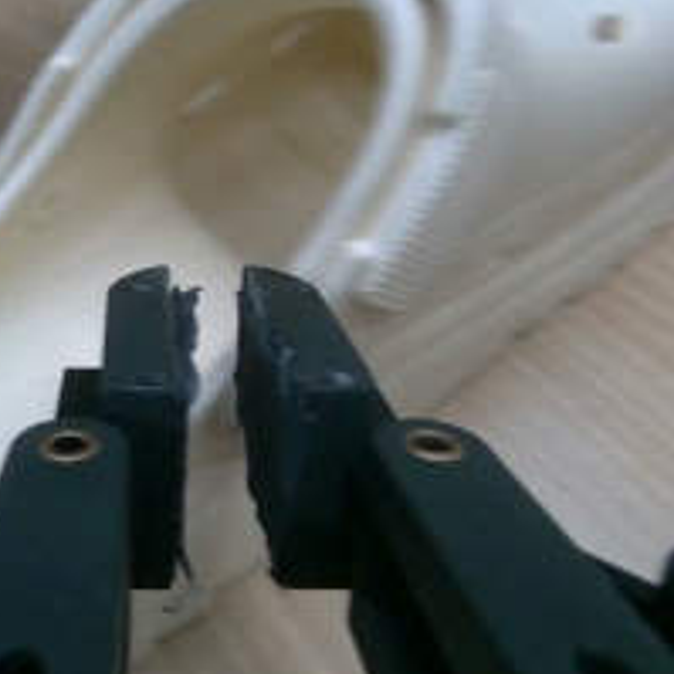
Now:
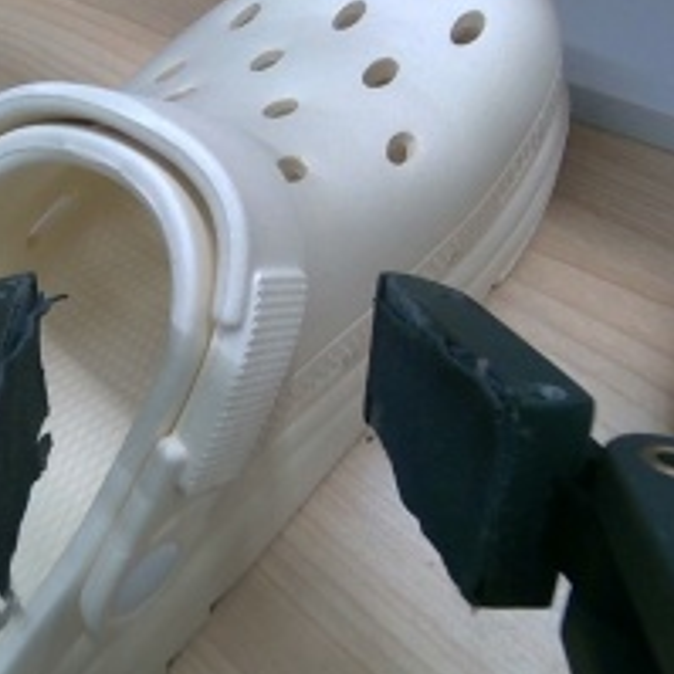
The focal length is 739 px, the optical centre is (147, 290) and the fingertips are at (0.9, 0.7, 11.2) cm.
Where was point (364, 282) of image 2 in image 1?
[552, 156]
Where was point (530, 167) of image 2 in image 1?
out of view
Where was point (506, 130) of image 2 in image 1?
out of view
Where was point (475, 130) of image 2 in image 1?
out of view
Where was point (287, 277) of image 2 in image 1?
[505, 98]
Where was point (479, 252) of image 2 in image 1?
[651, 185]
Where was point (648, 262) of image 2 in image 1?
out of view
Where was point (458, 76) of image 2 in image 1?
out of view
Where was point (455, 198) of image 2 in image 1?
[651, 101]
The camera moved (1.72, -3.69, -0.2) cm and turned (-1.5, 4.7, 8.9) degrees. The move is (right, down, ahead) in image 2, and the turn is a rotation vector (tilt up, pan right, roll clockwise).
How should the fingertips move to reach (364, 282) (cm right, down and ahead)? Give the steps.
In image 1: (552, 156)
Lens distortion: small
Corrected for the turn = (552, 156) rotated by (1.5, -4.7, -8.9) degrees = (453, 87)
Shift in y = 87 - 282 = -195 px
Pixels from centre = 87 - 290 = -203 px
Depth = (focal length * move down - pixels from centre * move ahead) / shift = (739 * (-3.69) - (-203) * (-0.2)) / (-195) = (-2726.91 - 40.6) / (-195) = -2767.51 / (-195) = 14.2 cm
Right of the camera = (x - centre x) * depth / focal length = (364 - 147) * 14.2 / 739 = 4.2 cm
Down from the camera = (y - centre y) * depth / focal length = (282 - 290) * 14.2 / 739 = -0.2 cm
From the fingertips = (right, down, depth) - fingertips = (4.2, -0.2, 14.2) - (0.9, 0.7, 11.2) = (3.3, -0.9, 3.0) cm
If I closed now, would that point be between the fingertips? no
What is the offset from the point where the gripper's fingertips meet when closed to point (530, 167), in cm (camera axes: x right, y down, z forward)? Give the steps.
In image 1: out of view, so can't triangulate
Depth by eye ~ 17.2 cm
Right of the camera = (x - centre x) * depth / focal length = (530 - 147) * 17.2 / 739 = 8.9 cm
Down from the camera = (y - centre y) * depth / focal length = (167 - 290) * 17.2 / 739 = -2.9 cm
From the fingertips = (right, down, depth) - fingertips = (8.9, -2.9, 17.2) - (0.9, 0.7, 11.2) = (8.0, -3.6, 6.0) cm
If I closed now, would that point be between the fingertips? no
